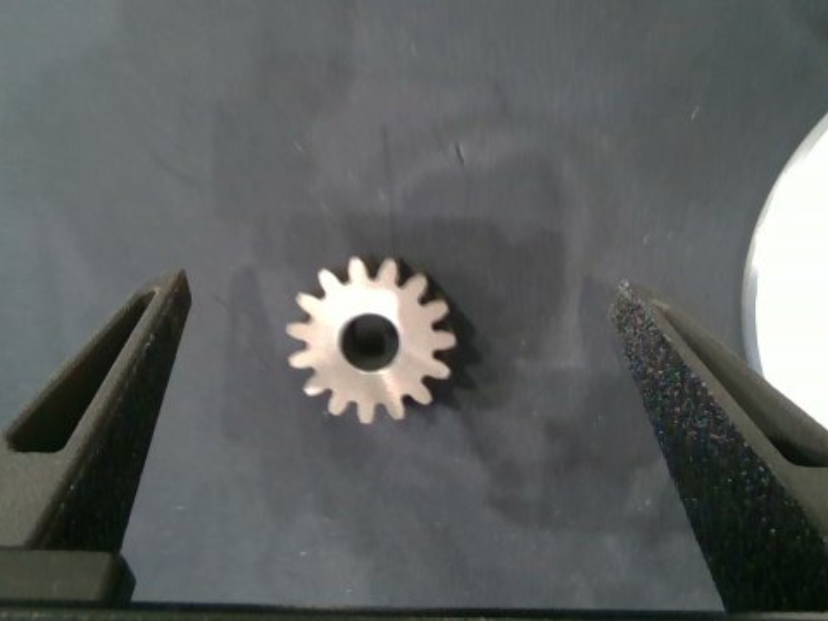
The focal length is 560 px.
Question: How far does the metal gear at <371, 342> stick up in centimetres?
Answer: 2.4

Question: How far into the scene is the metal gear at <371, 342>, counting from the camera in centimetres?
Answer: 15.0

